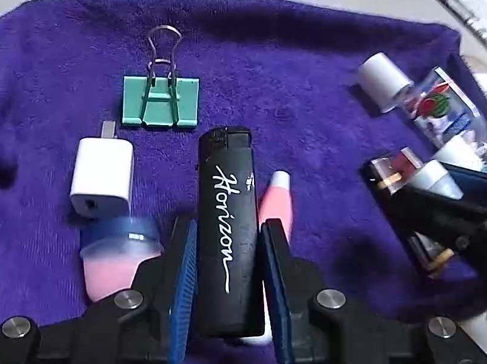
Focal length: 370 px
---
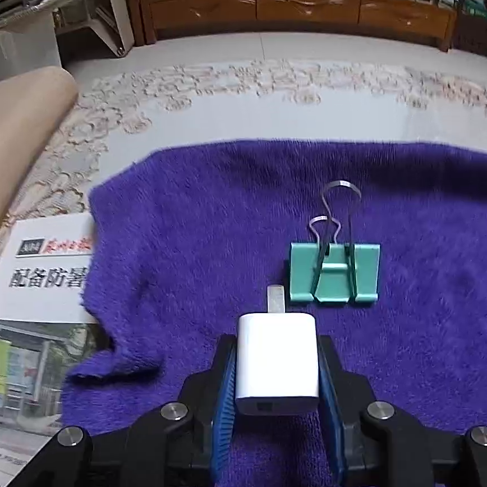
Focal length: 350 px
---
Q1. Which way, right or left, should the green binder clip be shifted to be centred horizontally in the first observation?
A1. right

